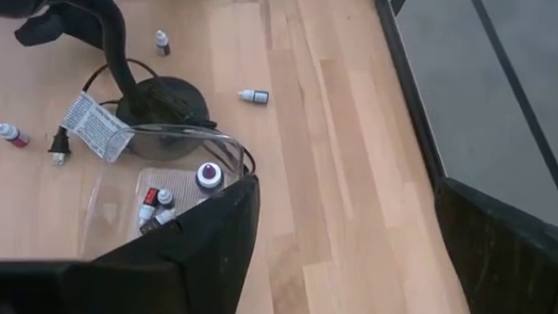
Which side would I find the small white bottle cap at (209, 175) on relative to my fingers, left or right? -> Left
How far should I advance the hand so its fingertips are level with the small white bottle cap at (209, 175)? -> Around 27.3 centimetres
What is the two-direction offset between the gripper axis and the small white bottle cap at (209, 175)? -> 13.6 centimetres left; 12.5 centimetres down
